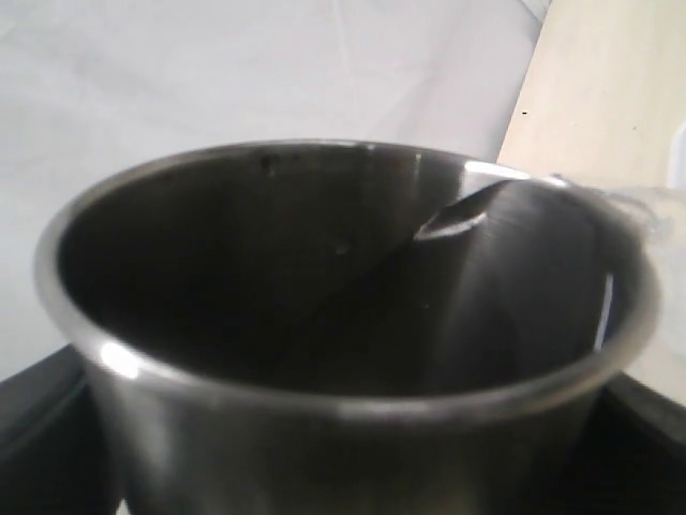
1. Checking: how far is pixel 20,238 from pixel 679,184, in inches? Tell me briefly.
approx 17.4 inches
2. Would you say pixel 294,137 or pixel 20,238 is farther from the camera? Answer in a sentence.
Pixel 294,137 is the more distant one.
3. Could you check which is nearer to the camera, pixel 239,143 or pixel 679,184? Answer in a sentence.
Pixel 679,184 is closer to the camera.
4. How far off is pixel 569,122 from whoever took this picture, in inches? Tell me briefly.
Roughly 20.1 inches from the viewpoint.
